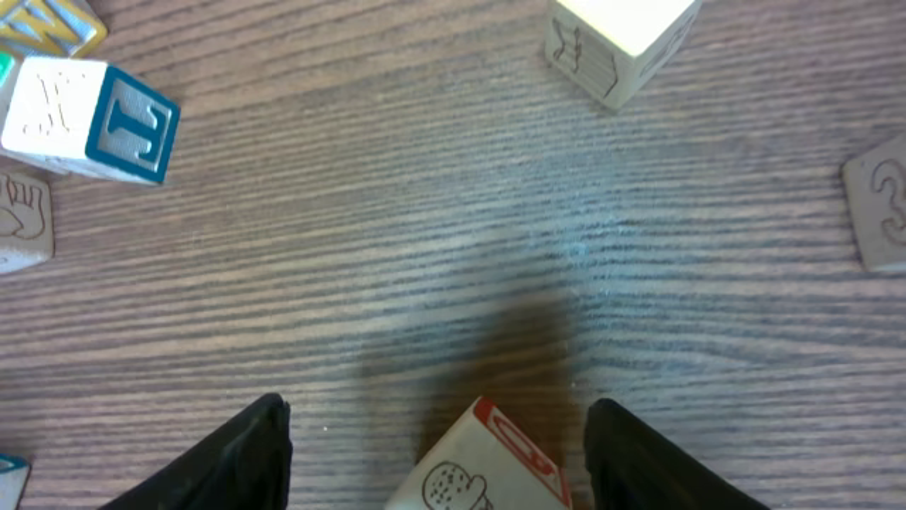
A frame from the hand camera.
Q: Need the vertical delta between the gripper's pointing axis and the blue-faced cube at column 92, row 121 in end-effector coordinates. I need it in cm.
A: up: 5.1 centimetres
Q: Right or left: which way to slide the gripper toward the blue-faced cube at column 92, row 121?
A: left
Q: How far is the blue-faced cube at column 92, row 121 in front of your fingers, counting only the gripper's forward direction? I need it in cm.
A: around 6.5 centimetres
